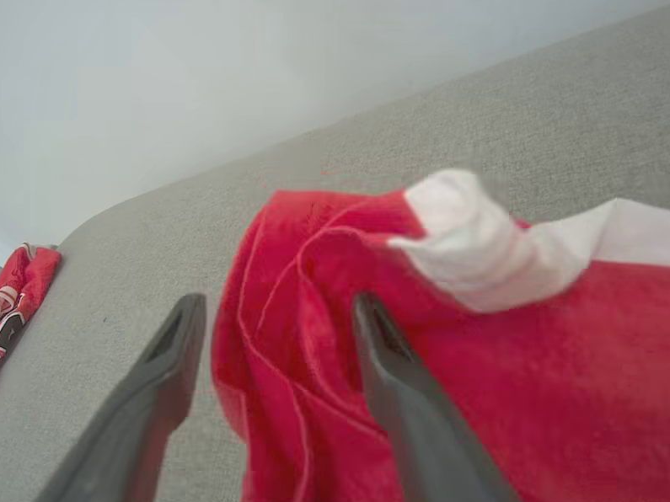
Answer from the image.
Input: What's the z-distance of the spot at pixel x=410, y=74 from the camera?
(A) 0.449 meters (B) 0.852 meters (C) 3.071 meters (D) 1.618 meters
Output: (A) 0.449 meters
Input: What depth does the camera see the spot at pixel x=291, y=118 at?
(A) 1.118 meters (B) 0.517 meters (C) 2.419 meters (D) 0.239 meters
Output: (B) 0.517 meters
Input: How far is it from the spot at pixel x=382, y=112 over to the spot at pixel x=410, y=74?
(A) 0.185 meters (B) 0.379 meters
Output: (A) 0.185 meters
Input: In this picture, how far from the camera is the spot at pixel x=561, y=171?
(A) 0.041 meters (B) 0.383 meters (C) 0.182 meters (D) 0.086 meters
Output: (C) 0.182 meters
Input: Please compute the straight-line distance between the spot at pixel x=109, y=357 and the spot at pixel x=265, y=95.
(A) 0.761 meters (B) 0.355 meters
Output: (B) 0.355 meters
